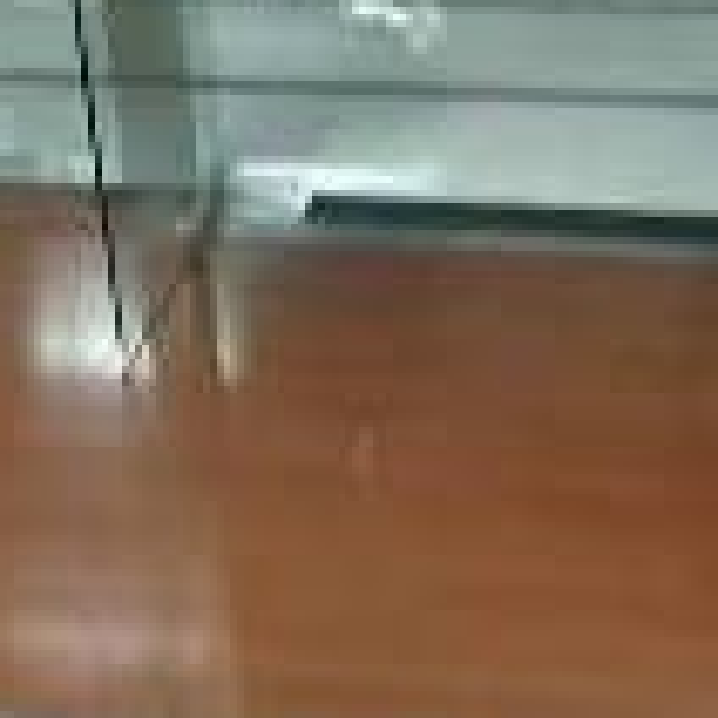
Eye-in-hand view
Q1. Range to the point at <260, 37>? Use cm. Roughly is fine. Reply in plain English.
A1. The estimated depth of the point at <260, 37> from the camera is 156 centimetres.

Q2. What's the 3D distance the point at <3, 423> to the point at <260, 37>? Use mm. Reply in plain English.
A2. Between the point at <3, 423> and the point at <260, 37>, the distance is 508 millimetres.

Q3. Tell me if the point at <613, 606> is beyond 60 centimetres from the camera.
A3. Yes

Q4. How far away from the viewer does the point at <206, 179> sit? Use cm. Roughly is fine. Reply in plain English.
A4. The range from the camera to the point at <206, 179> is 161 centimetres.

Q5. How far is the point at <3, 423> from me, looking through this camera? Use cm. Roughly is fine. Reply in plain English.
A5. Along the camera's viewing axis, the point at <3, 423> is 126 centimetres out.

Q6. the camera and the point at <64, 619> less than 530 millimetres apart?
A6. No

